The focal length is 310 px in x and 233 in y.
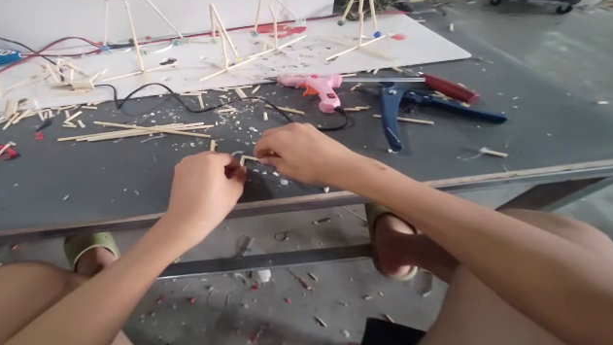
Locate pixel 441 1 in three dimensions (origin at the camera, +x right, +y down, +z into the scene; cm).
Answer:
(116.6, -196.3, 271.4)

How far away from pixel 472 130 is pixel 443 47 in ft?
0.890

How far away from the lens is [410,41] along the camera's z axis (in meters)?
0.624

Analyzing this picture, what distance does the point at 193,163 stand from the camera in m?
0.311

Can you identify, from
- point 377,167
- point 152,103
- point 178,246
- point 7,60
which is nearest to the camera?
point 178,246

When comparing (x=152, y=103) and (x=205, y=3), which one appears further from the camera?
(x=205, y=3)

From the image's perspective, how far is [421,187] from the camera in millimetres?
322

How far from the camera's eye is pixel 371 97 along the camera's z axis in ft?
1.670

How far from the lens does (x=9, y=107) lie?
0.436 m

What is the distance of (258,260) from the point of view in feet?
2.631

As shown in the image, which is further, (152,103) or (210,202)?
(152,103)

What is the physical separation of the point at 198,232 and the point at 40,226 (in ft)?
0.741

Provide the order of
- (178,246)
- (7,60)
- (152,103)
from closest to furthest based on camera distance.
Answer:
(178,246) → (152,103) → (7,60)

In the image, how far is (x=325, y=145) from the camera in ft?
1.097

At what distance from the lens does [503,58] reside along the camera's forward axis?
2.097ft

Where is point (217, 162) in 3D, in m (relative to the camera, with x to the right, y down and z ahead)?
(-0.093, -0.011, 0.316)

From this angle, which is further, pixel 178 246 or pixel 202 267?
pixel 202 267

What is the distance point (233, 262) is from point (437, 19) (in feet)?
2.868

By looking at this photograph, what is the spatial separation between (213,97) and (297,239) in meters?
0.782

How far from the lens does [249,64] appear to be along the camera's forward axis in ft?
1.802

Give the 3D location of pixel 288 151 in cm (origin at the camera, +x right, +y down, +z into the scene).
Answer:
(-1.9, -2.9, 32.9)

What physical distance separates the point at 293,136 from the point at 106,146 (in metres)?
0.289

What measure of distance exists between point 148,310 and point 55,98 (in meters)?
0.839
